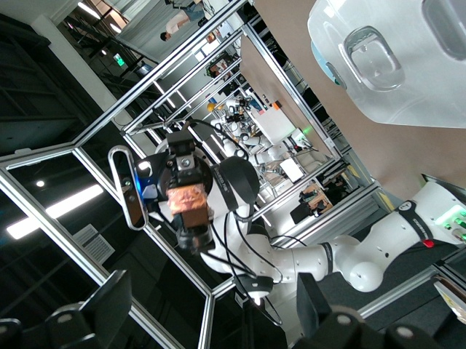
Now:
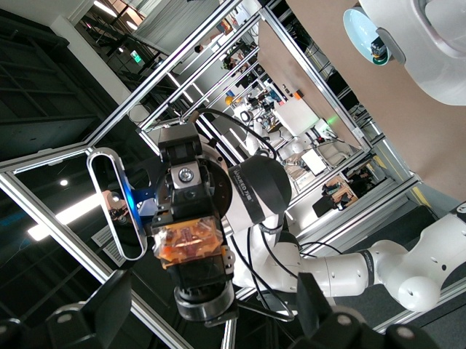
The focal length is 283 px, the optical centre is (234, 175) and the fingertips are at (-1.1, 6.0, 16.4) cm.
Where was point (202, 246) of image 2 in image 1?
[196, 202]
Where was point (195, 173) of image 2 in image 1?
[191, 161]
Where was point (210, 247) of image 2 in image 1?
[199, 205]
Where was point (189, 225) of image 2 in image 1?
[188, 188]
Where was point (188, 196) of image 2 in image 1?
[187, 174]
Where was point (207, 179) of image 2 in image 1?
[198, 165]
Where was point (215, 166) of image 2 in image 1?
[201, 161]
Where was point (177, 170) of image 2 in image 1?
[180, 159]
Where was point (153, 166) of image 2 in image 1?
[156, 161]
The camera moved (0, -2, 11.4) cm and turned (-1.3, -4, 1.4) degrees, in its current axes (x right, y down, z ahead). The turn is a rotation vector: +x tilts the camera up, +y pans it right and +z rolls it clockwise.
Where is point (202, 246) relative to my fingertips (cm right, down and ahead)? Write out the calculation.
Same point in image 1: (196, 202)
Lens distortion: small
With the camera's turn undone = (196, 202) rotated by (1.3, 4, -1.4) degrees = (217, 196)
Shift in y = 196 − 246 = -50 px
Pixels from centre = 196 − 175 = 21 px
Depth = (focal length × move down − pixels from centre × move ahead) ÷ shift = (283 × (-2) − 21 × 11.4) ÷ (-50) = (-566 − 239.4) ÷ (-50) = -805.4 ÷ (-50) = 16.1 cm
Right of the camera = (x − centre x) × depth ÷ focal length = (202 − 234) × 16.1 ÷ 283 = -1.8 cm
Down from the camera = (y − centre y) × depth ÷ focal length = (246 − 175) × 16.1 ÷ 283 = 4.0 cm
From the fingertips = (right, down, depth) − fingertips = (-1.8, 4.0, 16.1) − (-1.1, 6.0, 16.4) = (-0.7, -2.0, -0.3) cm
Would closing now pinch that exact spot? no
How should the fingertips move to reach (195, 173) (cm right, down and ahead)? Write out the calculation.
Same point in image 1: (191, 161)
Lens distortion: small, but the parallax is too slight for a reliable depth
Estimated depth ≈ 18.6 cm
Right of the camera = (x − centre x) × depth ÷ focal length = (195 − 234) × 18.6 ÷ 283 = -2.6 cm
Down from the camera = (y − centre y) × depth ÷ focal length = (173 − 175) × 18.6 ÷ 283 = -0.1 cm
From the fingertips = (right, down, depth) − fingertips = (-2.6, -0.1, 18.6) − (-1.1, 6.0, 16.4) = (-1.5, -6.1, 2.2) cm
Would closing now pinch that exact spot? no
